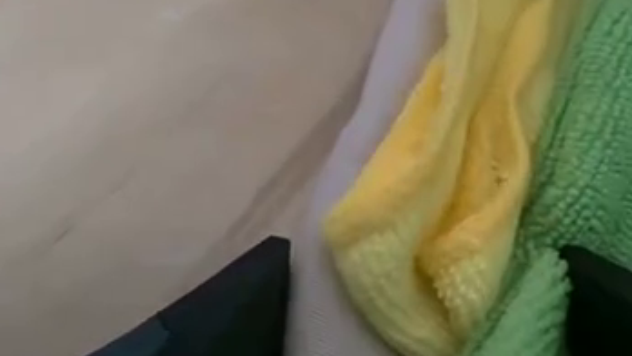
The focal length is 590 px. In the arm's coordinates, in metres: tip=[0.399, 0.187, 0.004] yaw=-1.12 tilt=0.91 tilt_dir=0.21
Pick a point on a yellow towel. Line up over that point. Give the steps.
Yellow towel: at (424, 220)
Where the gripper would land: (426, 265)
Error right in the picture ≈ -0.005 m
Error up in the picture ≈ 0.004 m
Picture right, in the arm's axes = (cos(yaw), sin(yaw)) = (cos(-1.12), sin(-1.12)) = (0.436, -0.900)
Picture up, in the arm's axes = (-sin(yaw), cos(yaw)) = (0.900, 0.436)
Move = error right * picture right + error up * picture up = -0.005 * (0.436, -0.900) + 0.004 * (0.900, 0.436) = (0.001, 0.006) m
Goal = tip + move = (0.399, 0.187) + (0.001, 0.006) = (0.400, 0.193) m
Length of the move = sqrt(0.001^2 + 0.006^2) = 0.006 m
Lined up before the move (within 0.02 m)? 0.006 < 0.02, so yes
